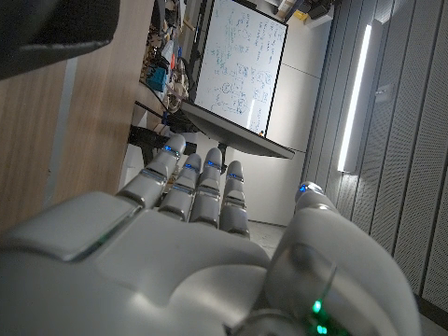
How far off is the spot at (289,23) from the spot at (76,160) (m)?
~2.82 m
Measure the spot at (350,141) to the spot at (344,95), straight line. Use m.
~0.60 m
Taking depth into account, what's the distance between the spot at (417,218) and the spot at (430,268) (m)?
~0.26 m
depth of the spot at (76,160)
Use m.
~0.30 m
